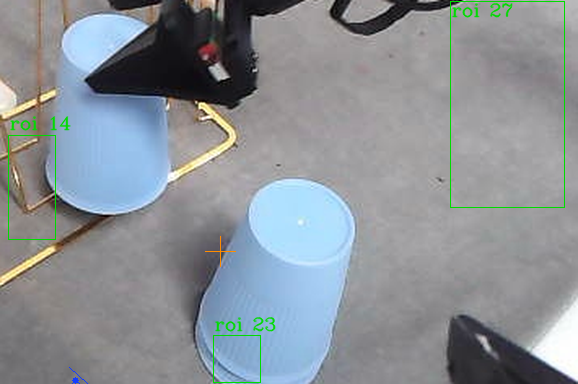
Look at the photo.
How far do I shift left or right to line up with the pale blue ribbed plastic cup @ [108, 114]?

Approximately 2.3 inches to the left.

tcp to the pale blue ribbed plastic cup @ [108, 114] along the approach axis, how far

Close to 12.0 inches.

